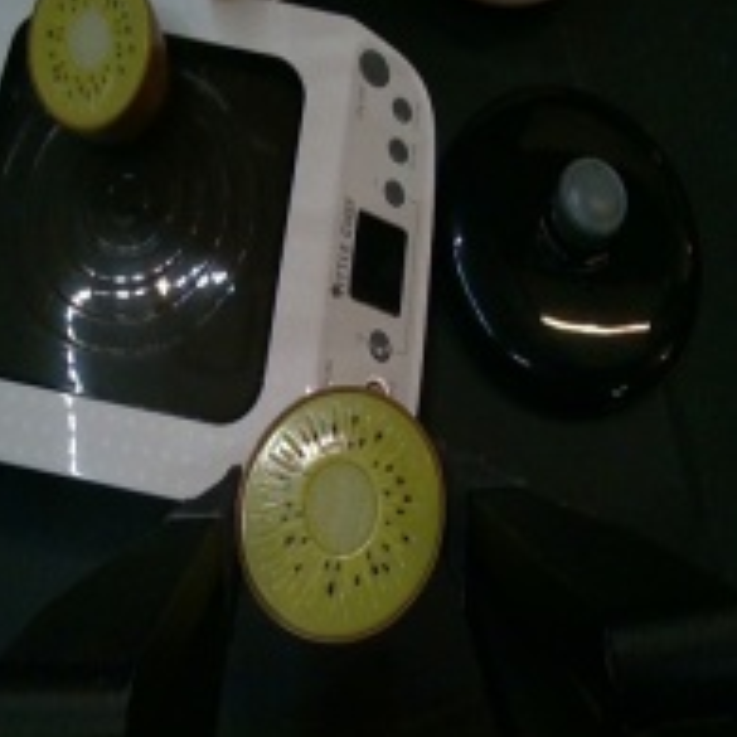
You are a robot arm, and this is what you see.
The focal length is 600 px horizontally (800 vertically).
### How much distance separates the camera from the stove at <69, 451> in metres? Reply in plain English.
It's 0.173 m away.

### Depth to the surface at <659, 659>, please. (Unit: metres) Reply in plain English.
Approximately 0.074 m.

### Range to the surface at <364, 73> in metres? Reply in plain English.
About 0.222 m from the camera.

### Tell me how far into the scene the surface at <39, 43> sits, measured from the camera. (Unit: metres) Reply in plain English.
It's roughly 0.181 m from the lens.

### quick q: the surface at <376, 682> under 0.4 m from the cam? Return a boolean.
True

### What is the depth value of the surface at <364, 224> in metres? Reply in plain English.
It's roughly 0.206 m from the lens.

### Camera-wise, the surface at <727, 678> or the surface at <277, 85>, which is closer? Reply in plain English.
The surface at <727, 678>, it seems.

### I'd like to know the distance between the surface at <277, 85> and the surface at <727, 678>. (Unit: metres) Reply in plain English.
Looks like 0.190 m.

